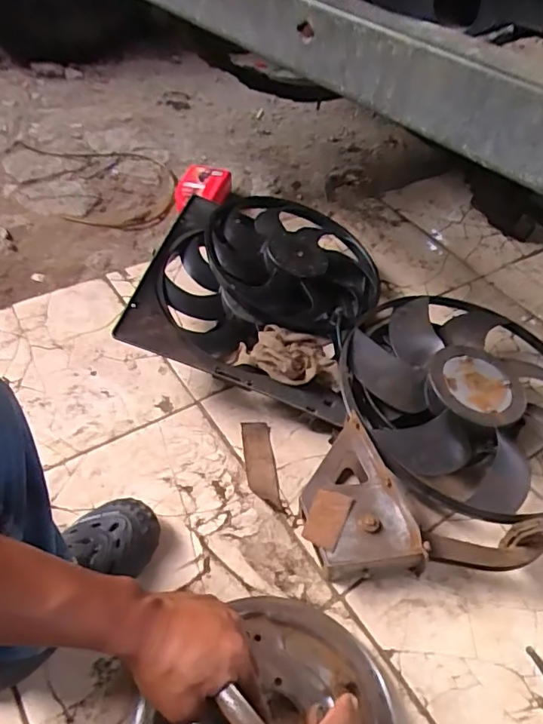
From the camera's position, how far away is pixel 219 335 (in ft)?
3.149

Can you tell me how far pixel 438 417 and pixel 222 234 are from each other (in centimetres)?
51.0

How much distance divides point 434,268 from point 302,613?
0.842 m

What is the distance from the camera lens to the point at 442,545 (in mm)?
744

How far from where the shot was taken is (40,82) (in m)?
1.389

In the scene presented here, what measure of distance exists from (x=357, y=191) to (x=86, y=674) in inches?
45.98

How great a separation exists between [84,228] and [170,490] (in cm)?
63.4

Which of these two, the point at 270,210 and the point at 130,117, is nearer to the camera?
the point at 270,210

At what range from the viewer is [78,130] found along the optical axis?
1.290 m

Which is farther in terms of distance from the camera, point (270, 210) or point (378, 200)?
point (378, 200)

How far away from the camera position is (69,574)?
36.2 cm

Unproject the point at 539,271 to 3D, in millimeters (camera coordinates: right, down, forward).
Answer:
(643, -218, 1281)

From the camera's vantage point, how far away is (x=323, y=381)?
3.015ft

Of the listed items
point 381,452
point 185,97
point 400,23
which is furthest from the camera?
point 185,97

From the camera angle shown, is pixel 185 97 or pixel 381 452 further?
pixel 185 97

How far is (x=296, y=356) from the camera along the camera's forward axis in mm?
909

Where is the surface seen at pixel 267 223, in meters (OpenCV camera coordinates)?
(-0.008, -0.276, 1.064)

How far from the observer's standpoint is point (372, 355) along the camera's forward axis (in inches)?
36.87

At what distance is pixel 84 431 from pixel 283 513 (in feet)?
1.103

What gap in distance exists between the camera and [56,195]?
1161mm

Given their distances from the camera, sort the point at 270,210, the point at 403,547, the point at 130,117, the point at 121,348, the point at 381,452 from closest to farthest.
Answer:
1. the point at 403,547
2. the point at 381,452
3. the point at 121,348
4. the point at 270,210
5. the point at 130,117

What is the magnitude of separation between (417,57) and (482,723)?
2.591 ft

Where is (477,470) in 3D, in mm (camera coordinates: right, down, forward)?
(352, 185, 911)
